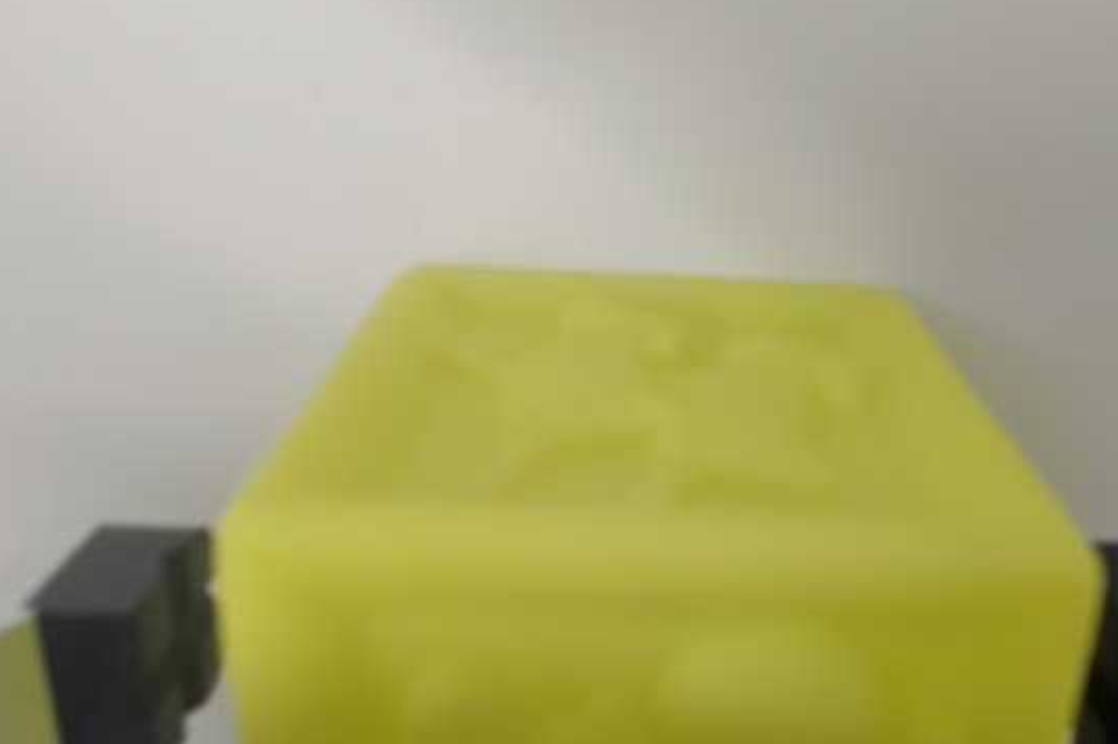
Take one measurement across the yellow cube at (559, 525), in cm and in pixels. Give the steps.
Real size ≈ 5.5 cm
Opposite edges: (225, 525), (1071, 525)
Size in pixels = 1071 − 225 = 846 px
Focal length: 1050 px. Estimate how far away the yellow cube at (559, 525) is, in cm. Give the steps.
Distance from the camera = focal length × real size ÷ size in pixels = 1050 × 5.5 ÷ 846 = 6.8 cm
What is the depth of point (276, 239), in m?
0.112
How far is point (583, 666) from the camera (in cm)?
7.0
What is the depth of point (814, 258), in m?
0.112
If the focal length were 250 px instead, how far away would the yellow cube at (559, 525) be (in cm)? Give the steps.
Distance from the camera = focal length × real size ÷ size in pixels = 250 × 5.5 ÷ 846 = 1.6 cm
